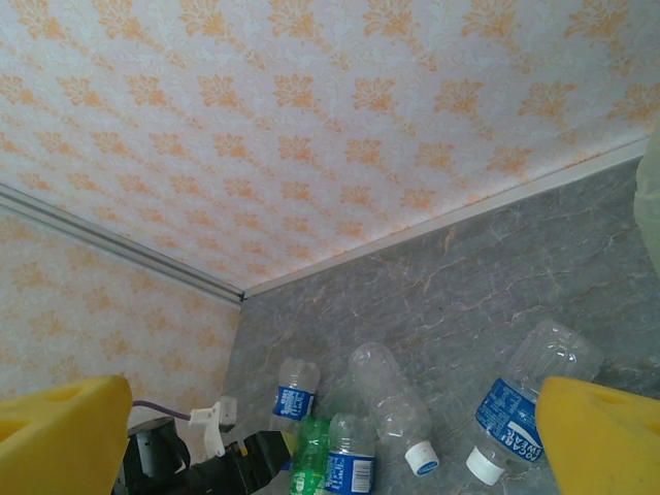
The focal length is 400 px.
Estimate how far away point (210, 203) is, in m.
0.700
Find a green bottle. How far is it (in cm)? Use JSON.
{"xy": [310, 463], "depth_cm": 51.4}
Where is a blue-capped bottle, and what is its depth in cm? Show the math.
Location: (352, 443)
Endpoints: (329, 453), (374, 456)
Apparent size = sqrt((374 - 329)**2 + (456 - 453)**2) = 45 px
True size ~ 5.3 cm
Distance = focal length * true size / apparent size = 400 * 5.3 / 45 = 47.1 cm
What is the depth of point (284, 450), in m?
0.535
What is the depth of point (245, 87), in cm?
47.8
